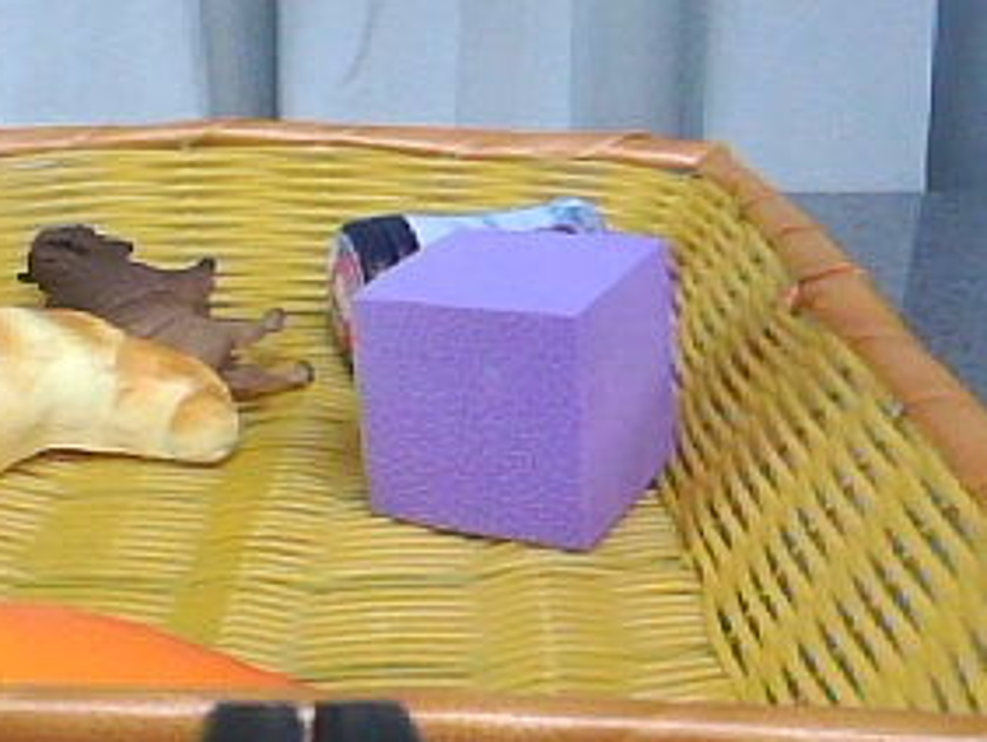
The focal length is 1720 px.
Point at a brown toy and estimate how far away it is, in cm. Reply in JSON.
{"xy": [148, 299], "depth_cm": 49.0}
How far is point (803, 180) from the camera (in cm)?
72.4
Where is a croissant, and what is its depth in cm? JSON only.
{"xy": [19, 404], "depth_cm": 42.6}
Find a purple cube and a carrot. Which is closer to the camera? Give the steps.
Purple cube: at (509, 383), depth: about 39.1 cm
Carrot: at (71, 645), depth: about 28.3 cm
Comparison: 28.3 < 39.1
Closer: carrot
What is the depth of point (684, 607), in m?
0.376
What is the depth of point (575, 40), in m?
0.712
